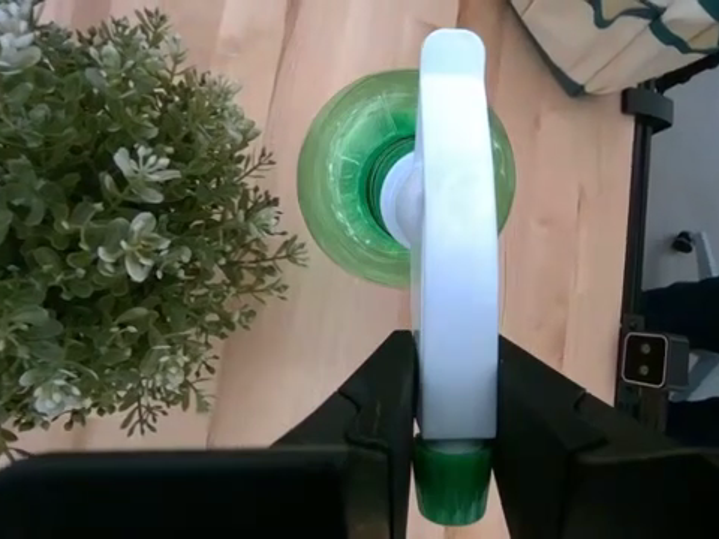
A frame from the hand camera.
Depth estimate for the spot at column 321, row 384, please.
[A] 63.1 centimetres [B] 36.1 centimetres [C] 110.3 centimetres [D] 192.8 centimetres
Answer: B
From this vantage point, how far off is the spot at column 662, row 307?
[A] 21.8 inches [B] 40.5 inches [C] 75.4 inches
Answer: B
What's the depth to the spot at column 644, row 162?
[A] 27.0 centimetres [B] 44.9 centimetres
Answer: B
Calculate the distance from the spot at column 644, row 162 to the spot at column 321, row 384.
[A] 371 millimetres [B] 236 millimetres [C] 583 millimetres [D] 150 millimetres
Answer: A
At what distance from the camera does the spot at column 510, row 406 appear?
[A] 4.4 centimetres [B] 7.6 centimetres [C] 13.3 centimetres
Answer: B
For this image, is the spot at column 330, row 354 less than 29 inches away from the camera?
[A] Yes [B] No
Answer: A
